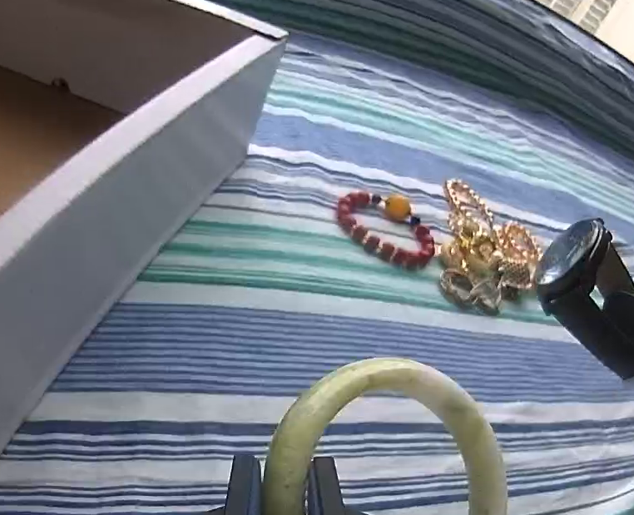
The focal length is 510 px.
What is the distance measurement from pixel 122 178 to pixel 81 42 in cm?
21.3

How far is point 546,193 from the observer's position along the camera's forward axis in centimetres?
52.4

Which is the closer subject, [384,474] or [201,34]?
[384,474]

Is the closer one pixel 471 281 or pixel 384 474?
pixel 384 474

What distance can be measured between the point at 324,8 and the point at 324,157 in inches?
11.31

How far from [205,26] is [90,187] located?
18.0cm

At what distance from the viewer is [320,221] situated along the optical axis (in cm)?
34.9

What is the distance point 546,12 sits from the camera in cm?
71.4

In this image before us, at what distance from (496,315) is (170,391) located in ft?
0.777

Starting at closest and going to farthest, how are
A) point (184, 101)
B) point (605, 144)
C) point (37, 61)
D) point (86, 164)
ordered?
point (86, 164)
point (184, 101)
point (37, 61)
point (605, 144)

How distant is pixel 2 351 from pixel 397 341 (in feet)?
0.716

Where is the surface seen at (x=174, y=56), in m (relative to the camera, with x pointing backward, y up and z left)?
(-0.314, 0.137, 0.091)

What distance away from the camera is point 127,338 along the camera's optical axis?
0.240m

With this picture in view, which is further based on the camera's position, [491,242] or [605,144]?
[605,144]

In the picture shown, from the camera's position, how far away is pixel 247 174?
0.356m

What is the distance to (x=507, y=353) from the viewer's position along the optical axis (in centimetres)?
33.2

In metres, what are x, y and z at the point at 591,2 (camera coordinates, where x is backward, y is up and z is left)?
(-0.772, 0.492, -0.508)

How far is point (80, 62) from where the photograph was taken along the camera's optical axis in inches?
13.27

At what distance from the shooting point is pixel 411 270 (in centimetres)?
35.2

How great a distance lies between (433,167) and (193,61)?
0.241 meters

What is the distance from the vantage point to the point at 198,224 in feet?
1.016

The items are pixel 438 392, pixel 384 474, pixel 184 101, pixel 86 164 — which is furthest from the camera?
pixel 384 474

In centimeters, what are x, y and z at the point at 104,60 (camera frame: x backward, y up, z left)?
(-33.0, 14.8, 14.9)
